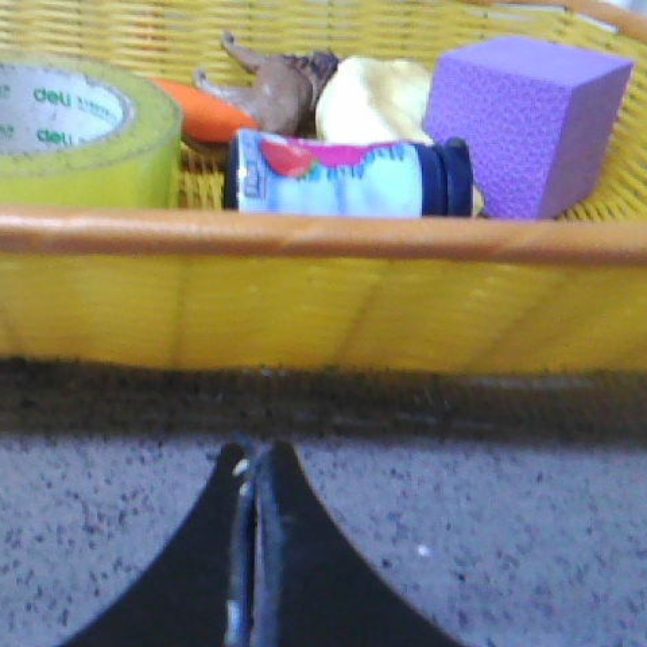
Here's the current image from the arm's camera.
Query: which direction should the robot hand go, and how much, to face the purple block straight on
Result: right: 10.9 centimeters and up: 5.5 centimeters
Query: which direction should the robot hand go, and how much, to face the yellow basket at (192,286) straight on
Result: left: 1.5 centimeters and up: 2.2 centimeters
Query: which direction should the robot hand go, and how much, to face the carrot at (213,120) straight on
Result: left: 1.6 centimeters and up: 4.7 centimeters
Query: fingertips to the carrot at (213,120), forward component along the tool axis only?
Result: 20.1 centimeters
